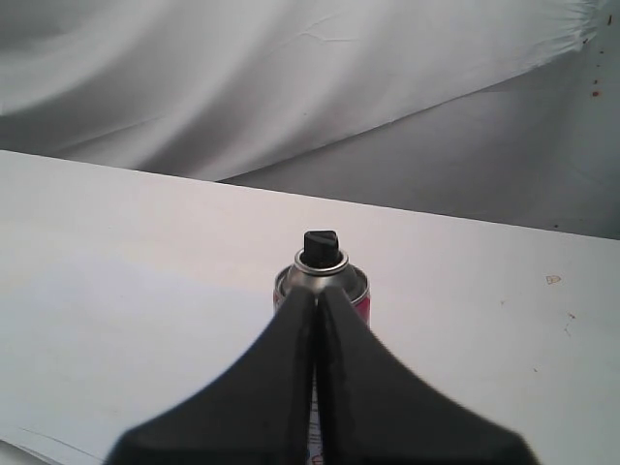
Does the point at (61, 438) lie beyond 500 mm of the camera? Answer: Nope
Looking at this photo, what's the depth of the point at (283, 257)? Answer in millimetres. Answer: Approximately 573 mm
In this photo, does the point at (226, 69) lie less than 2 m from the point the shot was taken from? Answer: Yep
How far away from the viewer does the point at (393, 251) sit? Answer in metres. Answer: Approximately 0.584 m
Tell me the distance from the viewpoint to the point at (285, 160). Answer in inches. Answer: Approximately 40.7 in
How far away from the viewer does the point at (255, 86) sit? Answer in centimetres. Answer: Approximately 96.9 cm
